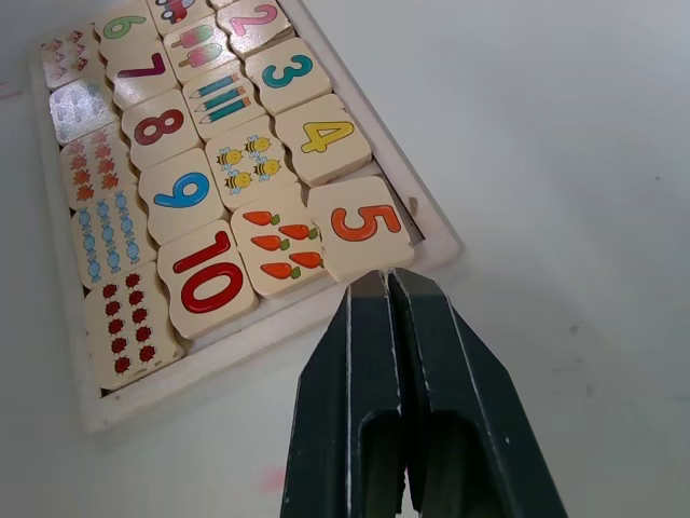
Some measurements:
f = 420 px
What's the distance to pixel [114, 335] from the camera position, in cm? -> I'd estimate 13.6 cm.
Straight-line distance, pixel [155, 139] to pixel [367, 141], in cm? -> Straight line: 8.5 cm.
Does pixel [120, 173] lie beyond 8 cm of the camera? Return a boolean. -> true
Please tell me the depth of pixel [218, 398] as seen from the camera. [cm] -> It's 12.7 cm away.
